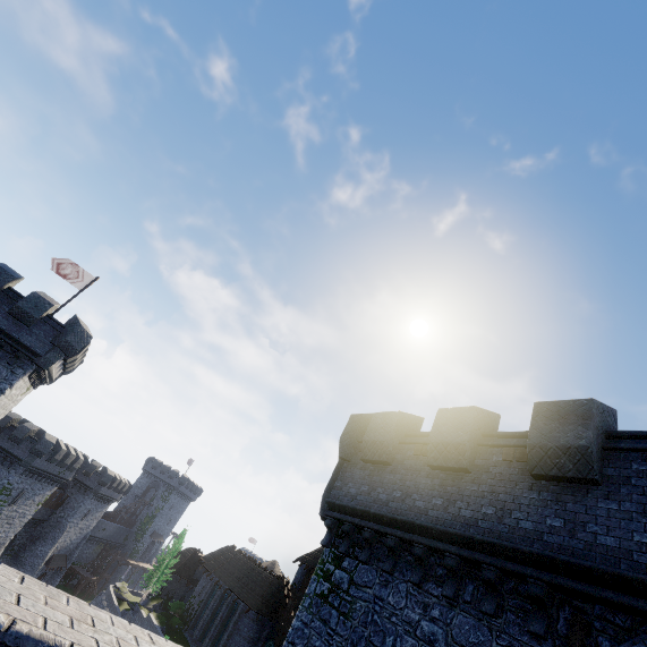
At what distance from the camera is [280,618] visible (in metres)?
36.6

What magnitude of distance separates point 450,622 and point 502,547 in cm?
207

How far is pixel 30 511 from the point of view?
45149mm

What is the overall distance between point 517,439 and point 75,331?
25.3 meters

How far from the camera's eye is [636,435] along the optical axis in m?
7.35

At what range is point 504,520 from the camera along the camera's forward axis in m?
8.13

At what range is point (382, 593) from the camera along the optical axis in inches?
381

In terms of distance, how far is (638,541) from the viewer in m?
6.23

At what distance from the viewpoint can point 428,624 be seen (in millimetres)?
8309

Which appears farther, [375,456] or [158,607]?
[158,607]

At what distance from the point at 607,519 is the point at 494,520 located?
228 cm

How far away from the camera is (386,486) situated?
11462mm

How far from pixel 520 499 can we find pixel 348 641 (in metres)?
5.85

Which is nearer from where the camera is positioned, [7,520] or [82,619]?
[82,619]

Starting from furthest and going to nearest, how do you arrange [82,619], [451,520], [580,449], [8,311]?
[8,311]
[451,520]
[580,449]
[82,619]

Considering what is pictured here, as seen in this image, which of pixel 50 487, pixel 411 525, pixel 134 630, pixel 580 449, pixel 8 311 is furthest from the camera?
pixel 50 487

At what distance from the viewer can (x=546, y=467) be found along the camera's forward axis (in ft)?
25.9

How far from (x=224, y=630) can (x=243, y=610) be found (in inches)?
114

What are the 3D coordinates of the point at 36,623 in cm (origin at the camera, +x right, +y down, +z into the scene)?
(-176, 186, 233)

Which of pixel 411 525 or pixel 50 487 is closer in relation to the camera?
pixel 411 525

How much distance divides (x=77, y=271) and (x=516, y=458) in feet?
98.2

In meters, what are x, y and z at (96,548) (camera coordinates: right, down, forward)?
(-41.46, 41.64, 69.04)

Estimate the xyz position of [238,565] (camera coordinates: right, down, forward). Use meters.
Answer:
(-10.36, 30.16, 45.83)
